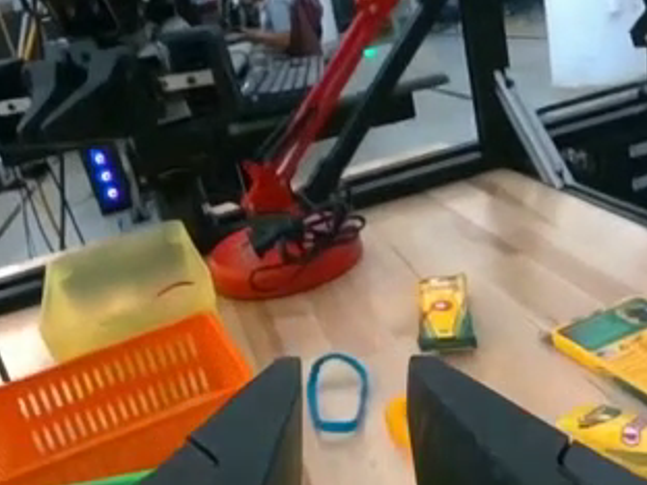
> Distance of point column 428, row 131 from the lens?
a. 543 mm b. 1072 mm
b. 1072 mm
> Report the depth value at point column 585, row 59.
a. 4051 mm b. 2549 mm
a. 4051 mm
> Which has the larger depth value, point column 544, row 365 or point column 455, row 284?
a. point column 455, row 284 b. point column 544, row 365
a. point column 455, row 284
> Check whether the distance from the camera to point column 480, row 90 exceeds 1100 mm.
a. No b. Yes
a. No
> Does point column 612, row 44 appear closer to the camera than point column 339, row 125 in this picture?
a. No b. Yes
a. No
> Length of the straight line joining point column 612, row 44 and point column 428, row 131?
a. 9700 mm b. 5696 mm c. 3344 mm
c. 3344 mm
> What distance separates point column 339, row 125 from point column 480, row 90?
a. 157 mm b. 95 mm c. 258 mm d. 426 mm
a. 157 mm
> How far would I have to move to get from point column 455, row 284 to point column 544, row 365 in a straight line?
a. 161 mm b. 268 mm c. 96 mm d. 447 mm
c. 96 mm
